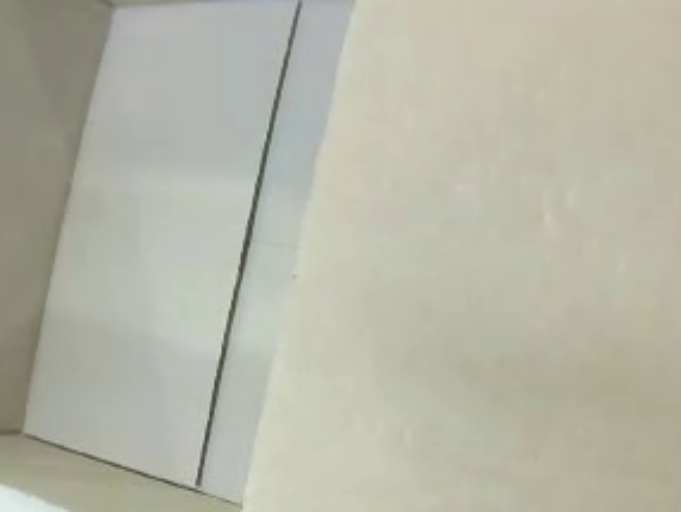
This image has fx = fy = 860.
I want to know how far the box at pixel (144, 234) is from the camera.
approximately 43.3 centimetres

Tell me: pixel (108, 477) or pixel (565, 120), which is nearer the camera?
pixel (565, 120)

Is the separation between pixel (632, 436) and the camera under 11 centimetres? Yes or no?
no

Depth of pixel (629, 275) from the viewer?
approximately 21.7 centimetres

